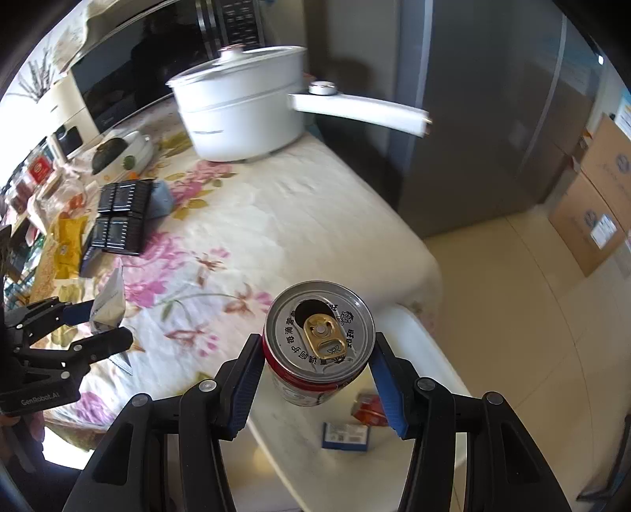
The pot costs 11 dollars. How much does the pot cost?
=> 11 dollars
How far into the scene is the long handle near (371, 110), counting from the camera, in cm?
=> 26.7 cm
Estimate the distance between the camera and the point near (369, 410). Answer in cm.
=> 41.3 cm
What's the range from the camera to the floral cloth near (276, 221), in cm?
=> 28.9 cm
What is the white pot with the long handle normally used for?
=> It is used for cooking food, such as soup or noodles.
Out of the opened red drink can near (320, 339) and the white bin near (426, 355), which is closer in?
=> The opened red drink can
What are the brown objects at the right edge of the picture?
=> Cardboard boxes
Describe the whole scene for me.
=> A gripper is holding an opened drink can near a table with a flowery cover in what looks like a kitchen. A white lidded pot and various small items sit on the table, with a microwave behind them. On the right are a grey appliance, a pale tiled floor and some cardboard boxes.
